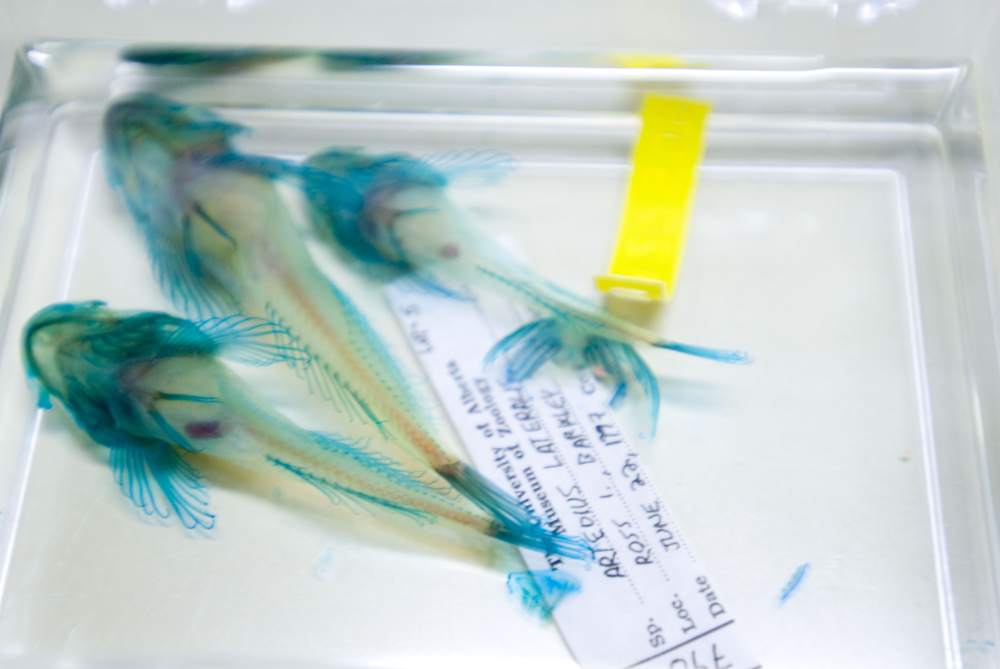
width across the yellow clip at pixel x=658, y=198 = 0.8 centimeters
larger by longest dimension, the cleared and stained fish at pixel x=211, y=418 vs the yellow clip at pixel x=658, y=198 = the cleared and stained fish
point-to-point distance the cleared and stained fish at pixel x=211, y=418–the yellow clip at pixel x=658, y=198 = 6.4 centimeters
